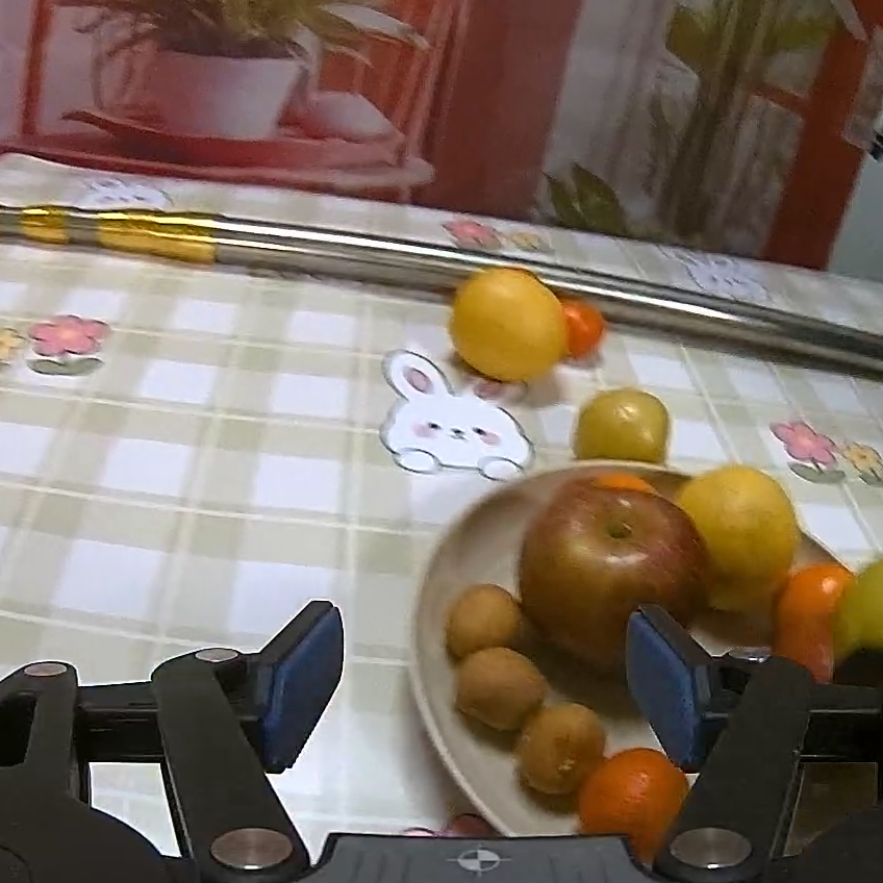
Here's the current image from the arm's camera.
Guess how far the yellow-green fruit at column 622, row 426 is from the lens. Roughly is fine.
It's 0.34 m away.
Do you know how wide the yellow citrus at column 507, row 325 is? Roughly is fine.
0.06 m or so.
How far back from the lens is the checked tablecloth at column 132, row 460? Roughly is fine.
Roughly 0.31 m.
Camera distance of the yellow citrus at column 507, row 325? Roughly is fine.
About 0.38 m from the camera.
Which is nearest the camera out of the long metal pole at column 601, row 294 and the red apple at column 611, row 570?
The red apple is nearer the lens.
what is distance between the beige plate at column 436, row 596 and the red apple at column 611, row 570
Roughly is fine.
~0.06 m
